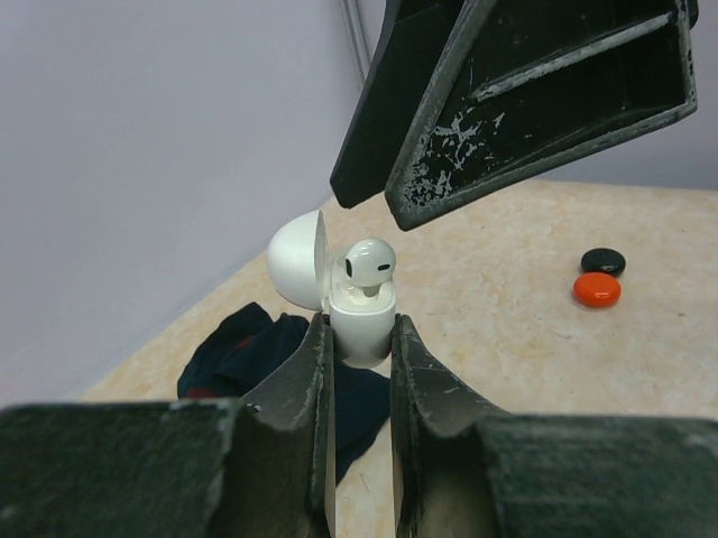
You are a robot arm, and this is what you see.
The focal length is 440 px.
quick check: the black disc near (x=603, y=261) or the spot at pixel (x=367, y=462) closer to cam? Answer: spot at pixel (x=367, y=462)
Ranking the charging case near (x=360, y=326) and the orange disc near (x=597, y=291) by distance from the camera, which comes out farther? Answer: orange disc
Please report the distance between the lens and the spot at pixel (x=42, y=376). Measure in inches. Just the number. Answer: 22.0
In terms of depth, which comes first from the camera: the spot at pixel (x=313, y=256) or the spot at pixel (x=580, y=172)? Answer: spot at pixel (x=313, y=256)
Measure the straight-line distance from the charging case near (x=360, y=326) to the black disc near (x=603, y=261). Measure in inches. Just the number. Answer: 19.5
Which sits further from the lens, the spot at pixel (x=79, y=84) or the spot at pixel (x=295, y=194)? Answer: spot at pixel (x=295, y=194)
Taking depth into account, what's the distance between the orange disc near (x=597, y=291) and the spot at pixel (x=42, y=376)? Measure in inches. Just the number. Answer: 27.2
